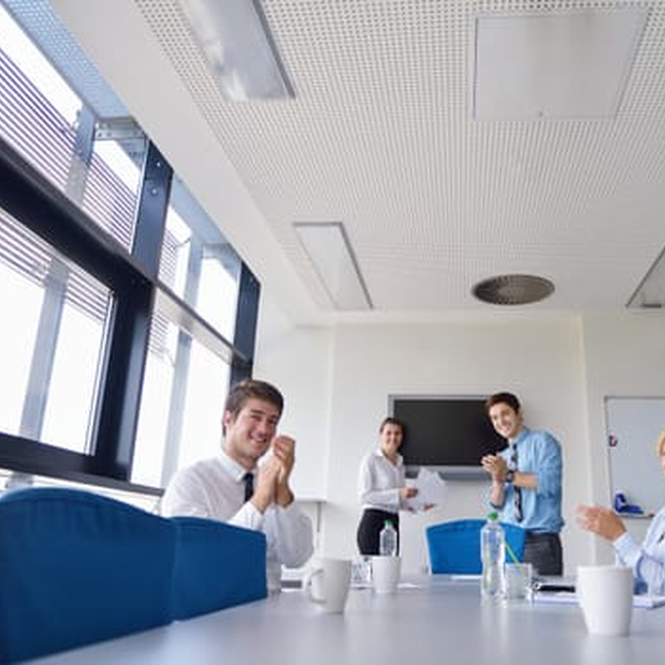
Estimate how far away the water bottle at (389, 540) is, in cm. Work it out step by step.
Opposite edges: (388, 520), (388, 557)
True span ≈ 16.9 cm
Apparent span = 557 - 520 = 37 px
Focal length ≈ 640 px
Distance = focal length * true span / apparent span = 640 * 16.9 / 37 = 292.3 cm
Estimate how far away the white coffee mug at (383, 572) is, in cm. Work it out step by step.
Opposite edges: (385, 556), (385, 593)
True span ≈ 10.2 cm
Apparent span = 593 - 556 = 37 px
Distance = focal length * true span / apparent span = 640 * 10.2 / 37 = 176.4 cm
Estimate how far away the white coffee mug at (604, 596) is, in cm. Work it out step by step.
Opposite edges: (604, 564), (604, 636)
True span ≈ 11.2 cm
Apparent span = 636 - 564 = 72 px
Distance = focal length * true span / apparent span = 640 * 11.2 / 72 = 99.6 cm
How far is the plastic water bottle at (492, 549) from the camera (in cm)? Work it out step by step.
Opposite edges: (492, 511), (492, 598)
True span ≈ 25.1 cm
Apparent span = 598 - 511 = 87 px
Distance = focal length * true span / apparent span = 640 * 25.1 / 87 = 184.6 cm
